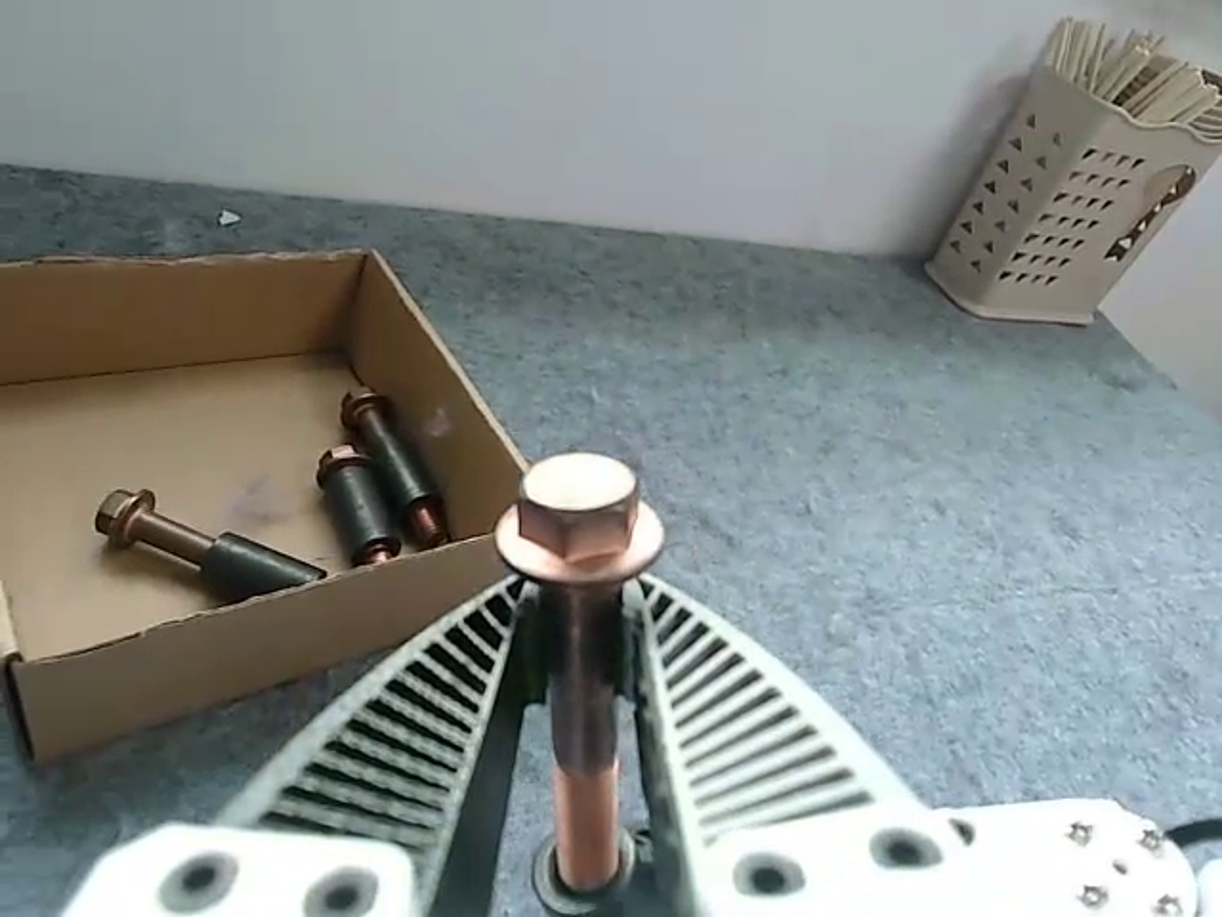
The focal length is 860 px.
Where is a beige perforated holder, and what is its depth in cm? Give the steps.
Position in the image: (1072, 182)
Endpoints: (1011, 317), (1126, 114)
Span in pixels = sqrt((1126 - 1011)^2 + (317 - 114)^2) = 233 px
Real span ≈ 15.4 cm
Depth = focal length * real span / span in pixels = 860 * 15.4 / 233 = 56.8 cm
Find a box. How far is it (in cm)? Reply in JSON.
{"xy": [228, 640], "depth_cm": 23.1}
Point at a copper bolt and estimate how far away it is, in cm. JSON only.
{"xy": [579, 660], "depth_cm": 11.2}
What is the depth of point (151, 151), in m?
0.425
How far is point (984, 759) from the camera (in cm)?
32.9
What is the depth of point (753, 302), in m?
0.540
